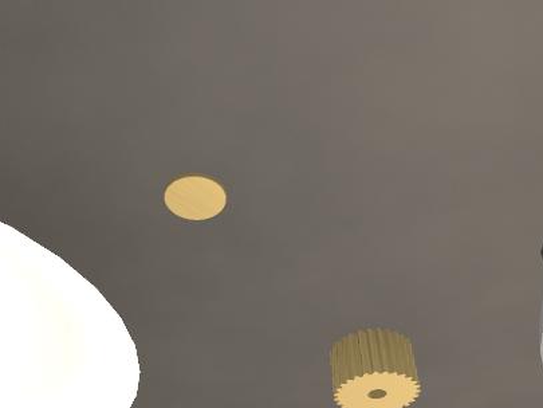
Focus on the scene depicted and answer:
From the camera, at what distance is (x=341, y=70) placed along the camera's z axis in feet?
0.57

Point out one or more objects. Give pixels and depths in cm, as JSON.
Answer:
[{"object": "gear", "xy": [374, 372], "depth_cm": 24.9}, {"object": "coin", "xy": [195, 196], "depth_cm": 20.4}]

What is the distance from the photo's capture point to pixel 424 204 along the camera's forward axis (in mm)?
212

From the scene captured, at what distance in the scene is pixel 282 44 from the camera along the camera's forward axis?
167mm

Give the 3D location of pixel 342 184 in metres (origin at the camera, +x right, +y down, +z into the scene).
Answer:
(0.022, -0.006, 0.204)

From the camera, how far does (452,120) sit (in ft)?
0.61

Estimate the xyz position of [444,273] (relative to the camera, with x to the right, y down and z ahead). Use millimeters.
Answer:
(63, 25, 238)

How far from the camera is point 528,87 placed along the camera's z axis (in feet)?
0.59

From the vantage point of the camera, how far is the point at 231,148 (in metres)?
0.19

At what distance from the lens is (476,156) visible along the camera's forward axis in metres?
0.20

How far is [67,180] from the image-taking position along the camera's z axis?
20.0 cm
